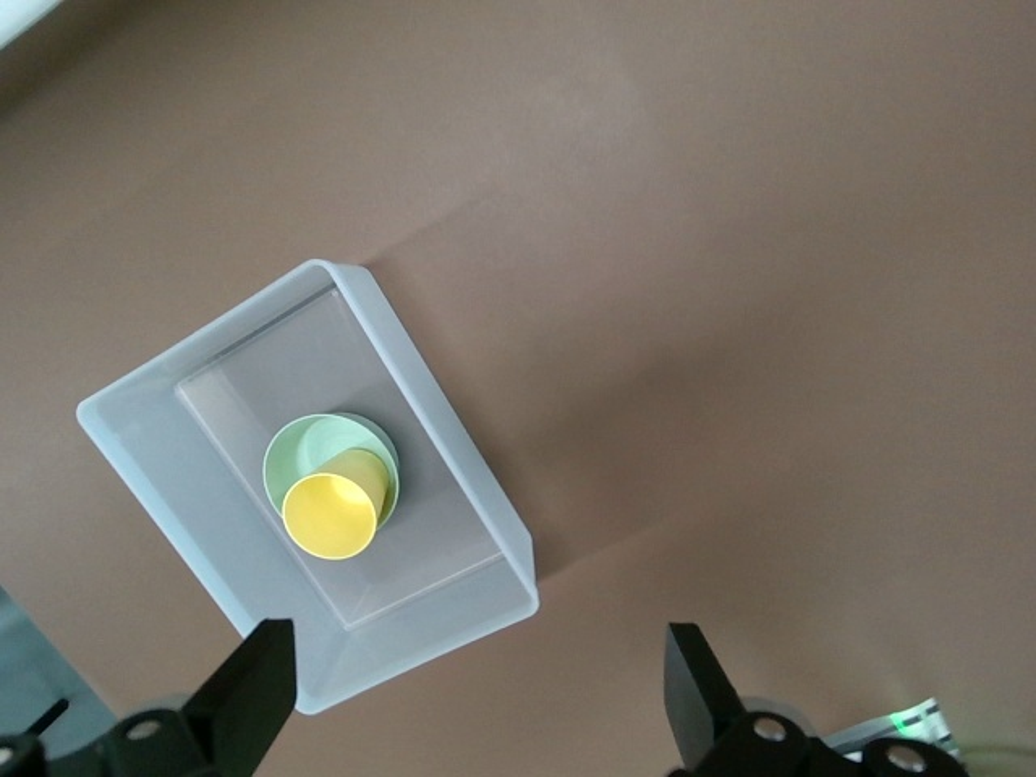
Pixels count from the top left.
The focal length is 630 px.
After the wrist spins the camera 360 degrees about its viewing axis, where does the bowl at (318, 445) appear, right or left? left
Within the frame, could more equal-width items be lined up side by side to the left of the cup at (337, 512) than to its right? no
